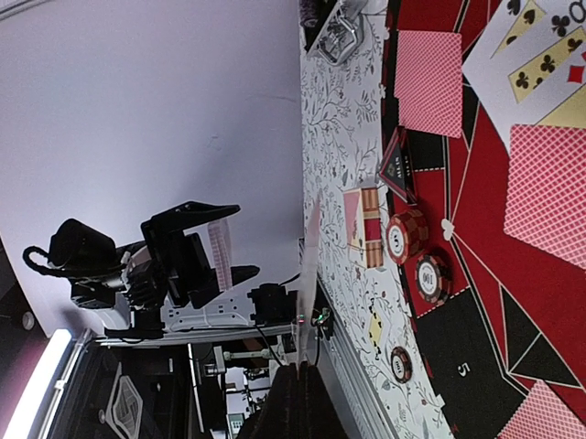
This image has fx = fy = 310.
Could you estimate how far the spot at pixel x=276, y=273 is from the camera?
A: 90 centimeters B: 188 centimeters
A
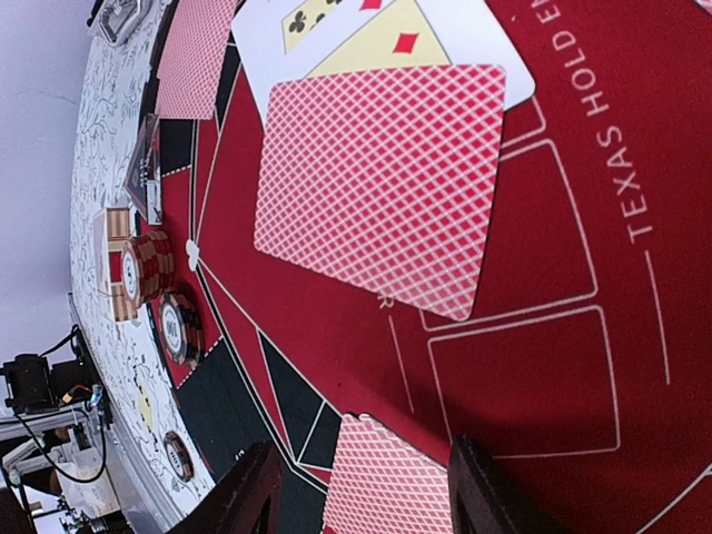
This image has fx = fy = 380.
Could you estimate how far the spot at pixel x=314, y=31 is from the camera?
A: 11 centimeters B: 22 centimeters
A
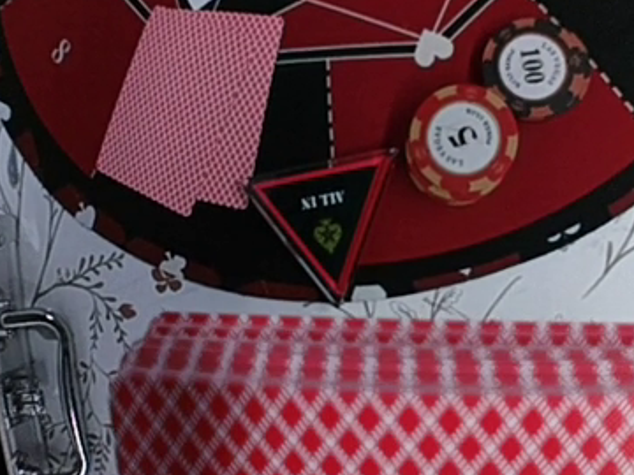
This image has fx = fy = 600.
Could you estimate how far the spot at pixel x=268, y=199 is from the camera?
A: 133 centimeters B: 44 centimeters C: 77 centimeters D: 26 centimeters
D
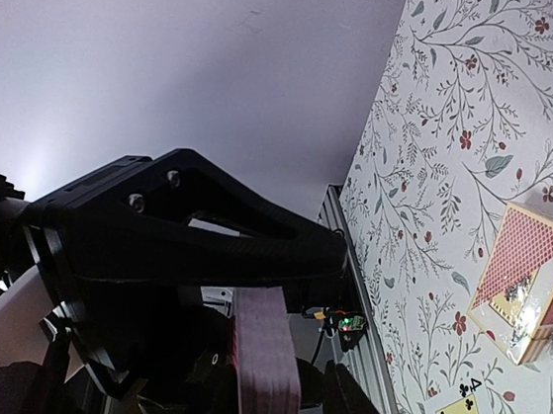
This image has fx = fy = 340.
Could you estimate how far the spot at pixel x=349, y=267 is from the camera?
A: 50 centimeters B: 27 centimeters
A
